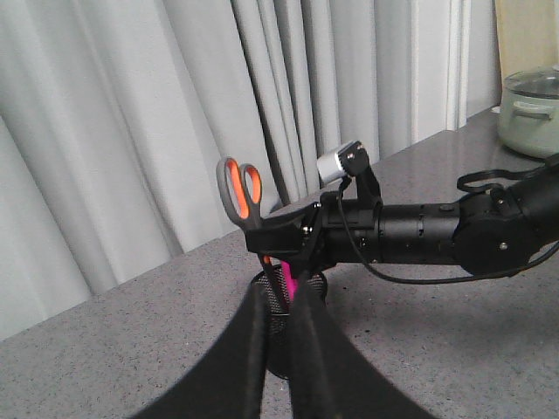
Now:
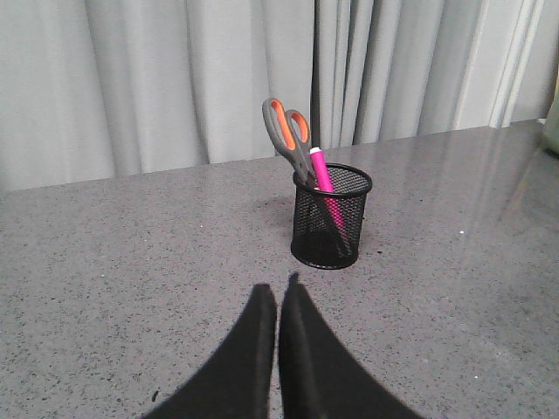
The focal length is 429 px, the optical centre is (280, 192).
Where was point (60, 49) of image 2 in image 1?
[3, 202]
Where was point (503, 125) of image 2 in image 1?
[460, 124]
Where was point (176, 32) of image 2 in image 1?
[118, 144]
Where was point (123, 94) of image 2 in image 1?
[79, 217]
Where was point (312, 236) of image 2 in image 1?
hidden
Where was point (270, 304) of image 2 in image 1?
on the gripper
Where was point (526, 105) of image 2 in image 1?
[478, 97]
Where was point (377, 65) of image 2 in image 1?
[325, 108]
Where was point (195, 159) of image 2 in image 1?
[167, 251]
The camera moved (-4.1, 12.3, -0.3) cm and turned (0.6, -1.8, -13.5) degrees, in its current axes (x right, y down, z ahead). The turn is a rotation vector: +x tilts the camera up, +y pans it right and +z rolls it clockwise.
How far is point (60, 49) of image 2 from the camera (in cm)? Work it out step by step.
Same point in image 1: (3, 202)
Lens distortion: small
Corrected for the turn = (3, 202) rotated by (-0.6, 1.8, 13.5) degrees = (26, 144)
Disparity in y = 144 - 49 = 95 px
Pixels from centre = 144 - 192 = -48 px
Depth = (focal length * move down - pixels from centre * move ahead) / disparity = (429 * 12.3 - (-48) * (-0.3)) / 95 = (5276.7 - 14.4) / 95 = 5262.3 / 95 = 55.4 cm
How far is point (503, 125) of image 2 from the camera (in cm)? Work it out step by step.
Same point in image 1: (460, 124)
Lens distortion: small
Corrected for the turn = (460, 124) rotated by (-0.6, 1.8, 13.5) degrees = (486, 174)
Disparity in y = 174 - 125 = 49 px
Pixels from centre = 174 - 192 = -18 px
Depth = (focal length * move down - pixels from centre * move ahead) / disparity = (429 * 12.3 - (-18) * (-0.3)) / 49 = (5276.7 - 5.4) / 49 = 5271.3 / 49 = 107.6 cm
